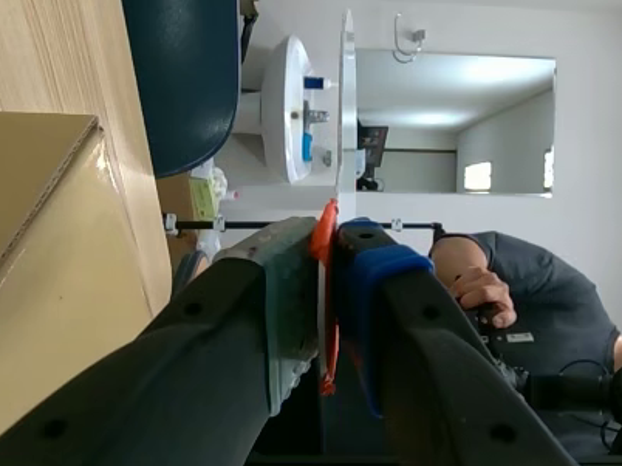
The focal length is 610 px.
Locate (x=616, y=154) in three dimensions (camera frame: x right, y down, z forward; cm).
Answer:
(131.4, -34.1, 246.0)

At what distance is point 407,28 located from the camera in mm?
2531

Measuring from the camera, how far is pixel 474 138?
308.8 cm

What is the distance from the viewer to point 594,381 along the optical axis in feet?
3.24

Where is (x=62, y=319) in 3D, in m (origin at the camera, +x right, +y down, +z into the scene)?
(-0.065, 0.023, 0.169)

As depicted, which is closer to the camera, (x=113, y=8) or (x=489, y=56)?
(x=113, y=8)

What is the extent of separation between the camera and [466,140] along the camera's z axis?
3.09m

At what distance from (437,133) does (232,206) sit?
1.20 metres

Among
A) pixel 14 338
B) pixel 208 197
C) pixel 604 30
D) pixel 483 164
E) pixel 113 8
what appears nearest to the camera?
pixel 14 338

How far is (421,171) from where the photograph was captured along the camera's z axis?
10.316 feet

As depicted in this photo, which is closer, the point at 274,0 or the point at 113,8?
the point at 113,8

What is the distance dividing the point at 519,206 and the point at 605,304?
0.57 m

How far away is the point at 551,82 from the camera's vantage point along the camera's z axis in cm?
250.2

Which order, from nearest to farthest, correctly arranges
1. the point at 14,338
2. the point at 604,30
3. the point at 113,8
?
the point at 14,338, the point at 113,8, the point at 604,30

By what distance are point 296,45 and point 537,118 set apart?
1135 millimetres

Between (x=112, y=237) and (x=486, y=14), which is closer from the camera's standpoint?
(x=112, y=237)

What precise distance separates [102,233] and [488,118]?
3.06 metres

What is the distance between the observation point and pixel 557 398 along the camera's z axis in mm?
990

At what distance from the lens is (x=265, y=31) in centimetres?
258.8

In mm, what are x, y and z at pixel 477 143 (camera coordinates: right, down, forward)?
(867, -469, 3077)

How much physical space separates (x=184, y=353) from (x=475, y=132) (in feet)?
10.45

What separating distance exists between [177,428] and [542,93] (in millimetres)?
2800

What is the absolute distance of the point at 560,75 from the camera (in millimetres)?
2474
